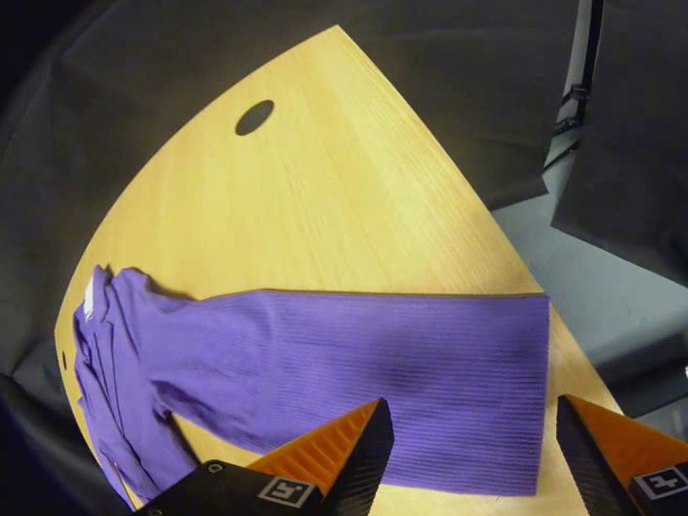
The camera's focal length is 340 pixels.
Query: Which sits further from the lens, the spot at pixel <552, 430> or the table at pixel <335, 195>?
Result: the table at pixel <335, 195>
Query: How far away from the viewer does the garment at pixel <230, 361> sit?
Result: about 25.0 centimetres
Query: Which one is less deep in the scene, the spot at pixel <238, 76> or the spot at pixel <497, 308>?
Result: the spot at pixel <497, 308>
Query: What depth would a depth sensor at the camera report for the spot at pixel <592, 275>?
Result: about 73.2 centimetres
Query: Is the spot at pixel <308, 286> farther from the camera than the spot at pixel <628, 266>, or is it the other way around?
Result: the spot at pixel <628, 266>
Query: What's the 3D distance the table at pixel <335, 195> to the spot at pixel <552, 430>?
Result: about 23.0 centimetres
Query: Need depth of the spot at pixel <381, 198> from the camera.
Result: about 23.3 centimetres
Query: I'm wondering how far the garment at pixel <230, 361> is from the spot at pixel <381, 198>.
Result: about 18.3 centimetres
